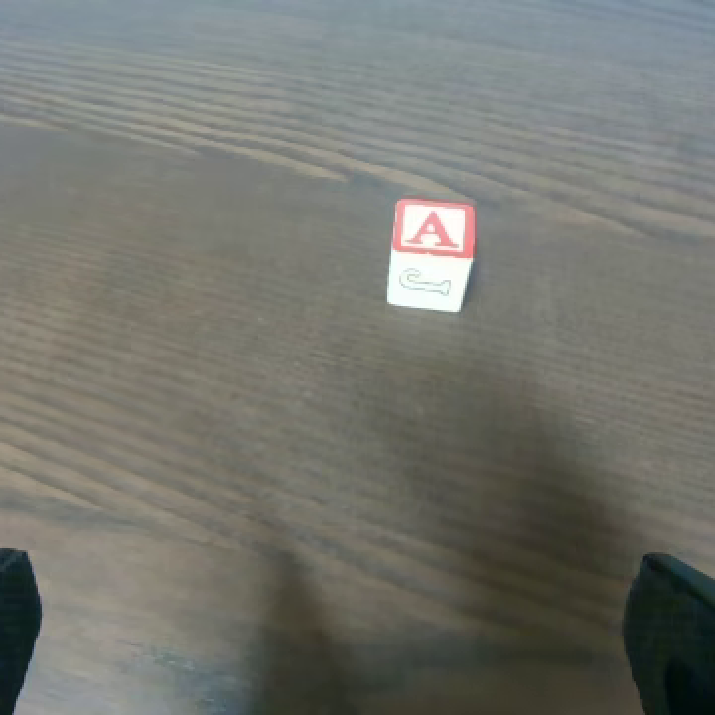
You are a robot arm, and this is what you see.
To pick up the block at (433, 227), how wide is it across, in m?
0.030 m

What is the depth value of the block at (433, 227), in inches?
9.6 in

